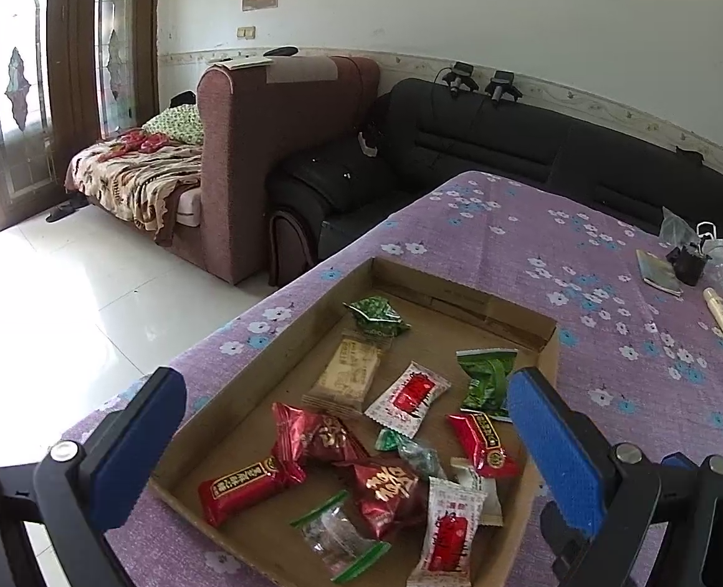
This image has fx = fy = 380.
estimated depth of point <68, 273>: 151 centimetres
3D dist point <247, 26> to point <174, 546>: 262 centimetres
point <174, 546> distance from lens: 17 centimetres
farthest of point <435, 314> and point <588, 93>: point <588, 93>
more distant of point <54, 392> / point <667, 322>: point <54, 392>
